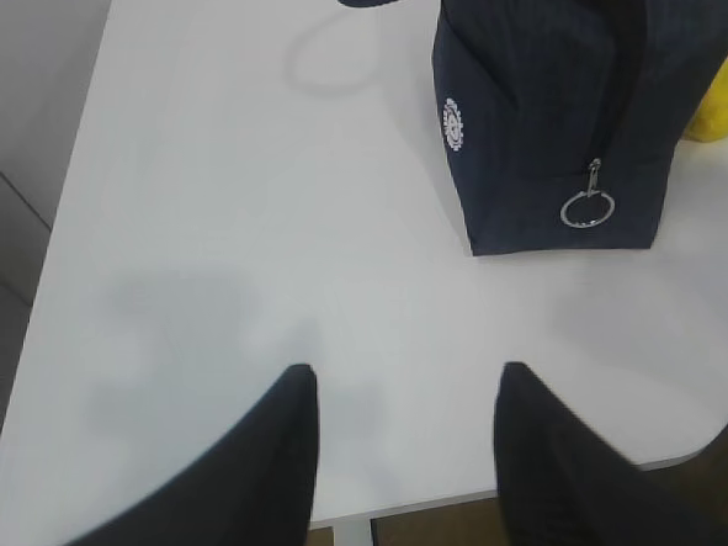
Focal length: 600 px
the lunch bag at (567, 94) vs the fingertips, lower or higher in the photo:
higher
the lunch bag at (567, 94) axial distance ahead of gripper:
210 millimetres
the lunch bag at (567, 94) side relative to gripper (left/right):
right
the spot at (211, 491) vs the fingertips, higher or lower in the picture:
lower
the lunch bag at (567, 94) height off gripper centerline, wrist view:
up: 38 millimetres
